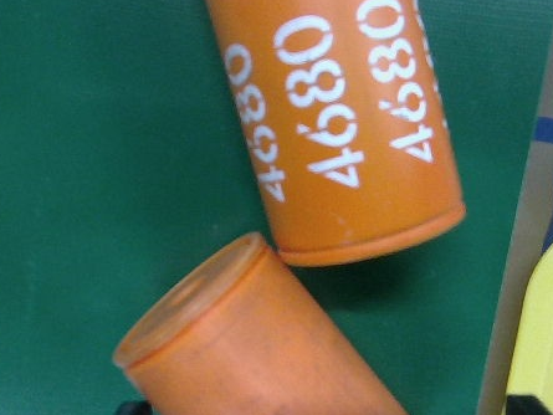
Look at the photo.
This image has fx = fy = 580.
Query: Give me the range from the camera to point [206, 93]. Reply in plain English.
Result: I'd say 152 mm.
Query: Give me the range from the camera to point [536, 225]. Reply in plain English.
Result: I'd say 234 mm.
Query: Give me the range from the camera to point [552, 189]. Reply in plain English.
Result: I'd say 232 mm.
